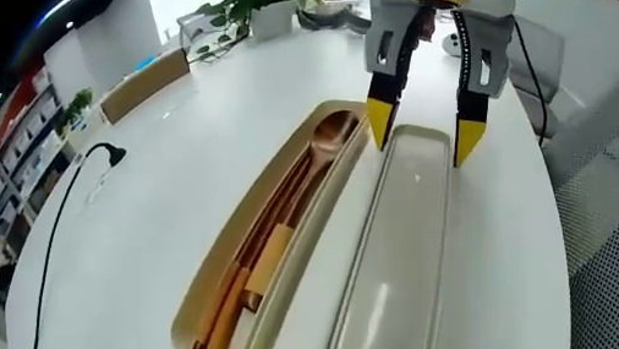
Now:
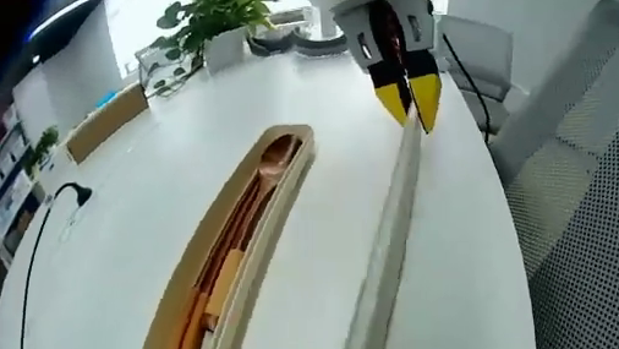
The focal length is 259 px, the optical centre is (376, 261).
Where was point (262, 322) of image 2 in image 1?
[306, 304]
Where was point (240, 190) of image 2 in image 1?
[289, 164]
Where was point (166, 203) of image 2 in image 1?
[206, 170]
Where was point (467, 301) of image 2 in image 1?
[513, 306]
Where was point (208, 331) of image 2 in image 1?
[246, 308]
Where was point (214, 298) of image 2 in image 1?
[256, 274]
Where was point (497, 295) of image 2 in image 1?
[540, 303]
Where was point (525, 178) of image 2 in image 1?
[573, 188]
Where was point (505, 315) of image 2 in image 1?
[545, 324]
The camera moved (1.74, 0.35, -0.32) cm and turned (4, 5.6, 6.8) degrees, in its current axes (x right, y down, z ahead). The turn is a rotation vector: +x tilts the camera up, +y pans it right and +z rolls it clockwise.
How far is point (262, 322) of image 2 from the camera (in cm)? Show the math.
In image 1: (306, 304)
Lens distortion: too large to triangulate
Depth by eye ≈ 13.8 cm
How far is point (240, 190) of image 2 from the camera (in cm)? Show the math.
In image 1: (289, 164)
Lens distortion: too large to triangulate
Depth by eye ≈ 17.7 cm
